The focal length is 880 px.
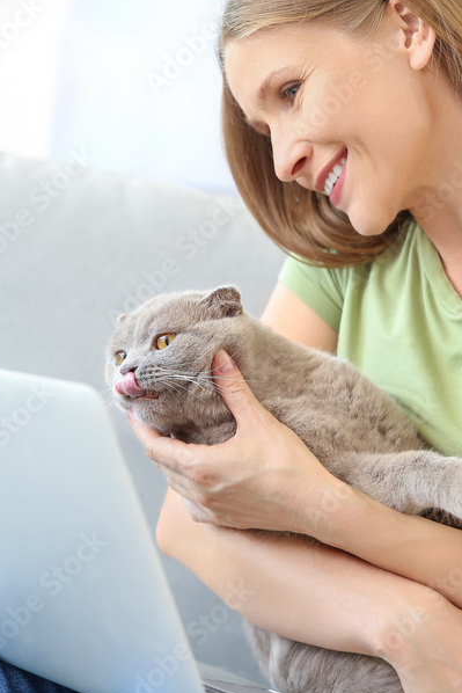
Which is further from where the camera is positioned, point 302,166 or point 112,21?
point 112,21

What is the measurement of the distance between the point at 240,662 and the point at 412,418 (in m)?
0.53

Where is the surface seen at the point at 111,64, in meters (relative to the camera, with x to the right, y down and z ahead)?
(-0.36, -0.84, 2.57)

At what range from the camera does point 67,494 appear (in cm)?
71

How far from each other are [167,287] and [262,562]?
555mm

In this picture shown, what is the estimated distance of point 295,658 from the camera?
1.06 m

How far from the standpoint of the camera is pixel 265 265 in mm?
1529

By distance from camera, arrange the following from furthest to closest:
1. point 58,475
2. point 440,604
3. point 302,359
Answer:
point 302,359
point 440,604
point 58,475

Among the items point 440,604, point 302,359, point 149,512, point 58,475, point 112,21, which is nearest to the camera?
point 58,475

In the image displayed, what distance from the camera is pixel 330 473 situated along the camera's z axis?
3.35 ft

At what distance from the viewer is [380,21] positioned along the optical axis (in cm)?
111

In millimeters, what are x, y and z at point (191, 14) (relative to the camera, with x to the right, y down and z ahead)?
(-116, -970, 2509)

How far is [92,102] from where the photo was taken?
8.49 feet

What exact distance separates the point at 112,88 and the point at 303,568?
74.8 inches

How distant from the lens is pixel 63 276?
1.45 meters

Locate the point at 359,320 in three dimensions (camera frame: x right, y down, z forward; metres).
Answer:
(0.20, -0.04, 1.35)

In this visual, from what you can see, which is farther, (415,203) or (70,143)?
(70,143)

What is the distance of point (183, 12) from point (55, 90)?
452 millimetres

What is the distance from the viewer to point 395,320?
1.25 metres

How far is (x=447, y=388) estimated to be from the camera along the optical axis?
1.16 m

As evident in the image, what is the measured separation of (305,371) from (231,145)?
430 millimetres

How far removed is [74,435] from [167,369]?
0.37 m

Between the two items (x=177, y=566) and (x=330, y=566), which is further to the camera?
(x=177, y=566)
